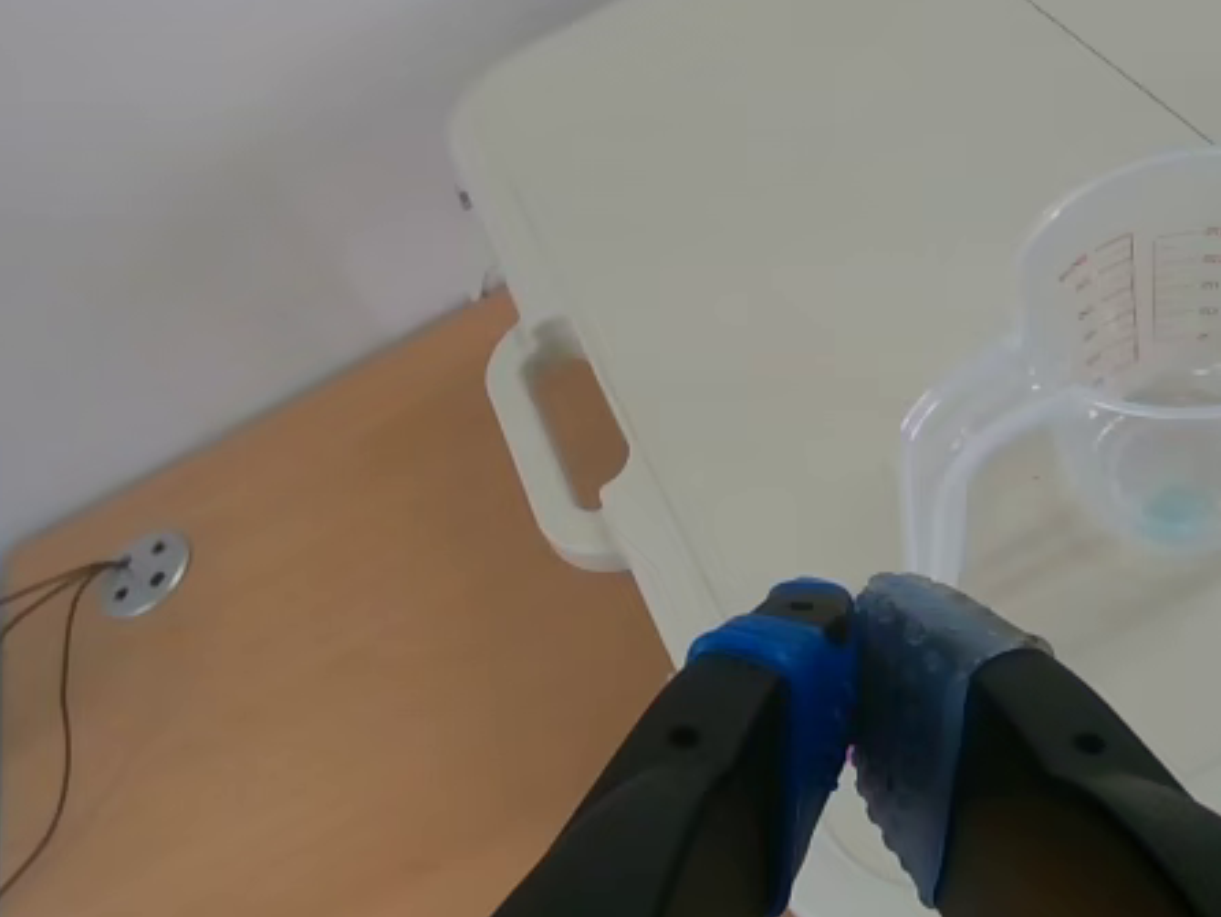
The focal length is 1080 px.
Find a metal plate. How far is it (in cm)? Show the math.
Position in the image: (135, 587)
Edge pixels: (106, 612), (181, 536)
Span in pixels = √((181 - 106)² + (612 - 536)²) = 107 px
Physical span ≈ 7.4 cm
Depth = focal length × physical span / span in pixels = 1080 × 7.4 / 107 = 74.7 cm
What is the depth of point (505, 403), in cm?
45.9
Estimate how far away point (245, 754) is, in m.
0.66
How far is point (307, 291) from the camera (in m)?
0.79
